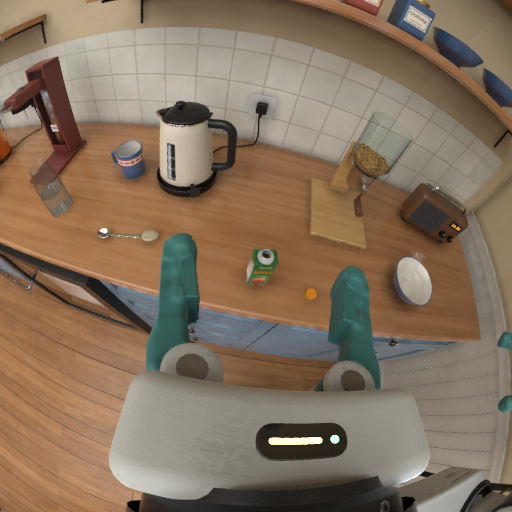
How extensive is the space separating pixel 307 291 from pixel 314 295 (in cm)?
2.0

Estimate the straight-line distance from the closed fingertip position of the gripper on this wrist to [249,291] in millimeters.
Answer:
418

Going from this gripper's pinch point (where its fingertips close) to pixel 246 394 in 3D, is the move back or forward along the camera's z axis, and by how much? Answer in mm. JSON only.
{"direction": "back", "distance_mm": 79}

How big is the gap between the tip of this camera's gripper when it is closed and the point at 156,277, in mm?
451

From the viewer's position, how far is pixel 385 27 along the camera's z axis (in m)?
0.253

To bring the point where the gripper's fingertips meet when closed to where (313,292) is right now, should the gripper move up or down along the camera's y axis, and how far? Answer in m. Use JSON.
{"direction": "down", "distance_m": 0.081}

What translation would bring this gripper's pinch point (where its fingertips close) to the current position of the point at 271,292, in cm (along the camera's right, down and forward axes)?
(2.9, 7.8, 41.9)

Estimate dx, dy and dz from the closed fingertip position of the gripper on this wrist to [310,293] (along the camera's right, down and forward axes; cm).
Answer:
(12.1, 8.3, 42.3)

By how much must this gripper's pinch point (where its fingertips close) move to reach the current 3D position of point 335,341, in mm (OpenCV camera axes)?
(29, 32, -26)

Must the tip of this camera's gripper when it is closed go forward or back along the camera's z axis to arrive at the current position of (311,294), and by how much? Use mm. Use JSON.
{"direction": "forward", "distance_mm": 422}

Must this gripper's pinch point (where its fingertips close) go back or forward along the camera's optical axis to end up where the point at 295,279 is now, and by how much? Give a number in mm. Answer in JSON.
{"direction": "forward", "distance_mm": 445}

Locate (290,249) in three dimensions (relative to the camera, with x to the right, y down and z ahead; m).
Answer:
(0.088, -0.017, 0.606)

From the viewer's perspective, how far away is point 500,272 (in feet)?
2.058

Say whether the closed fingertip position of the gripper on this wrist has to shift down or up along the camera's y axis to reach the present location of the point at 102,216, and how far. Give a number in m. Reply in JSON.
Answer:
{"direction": "up", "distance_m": 0.113}

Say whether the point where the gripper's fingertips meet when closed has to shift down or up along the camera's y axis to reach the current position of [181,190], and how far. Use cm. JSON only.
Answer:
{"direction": "up", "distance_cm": 18.5}

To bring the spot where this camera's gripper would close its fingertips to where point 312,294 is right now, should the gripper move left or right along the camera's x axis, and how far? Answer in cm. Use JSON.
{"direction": "right", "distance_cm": 12.6}

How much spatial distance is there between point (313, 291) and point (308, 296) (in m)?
0.019

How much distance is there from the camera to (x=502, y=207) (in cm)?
63.8

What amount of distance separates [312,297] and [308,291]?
0.017m

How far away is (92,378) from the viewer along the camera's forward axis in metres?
1.046
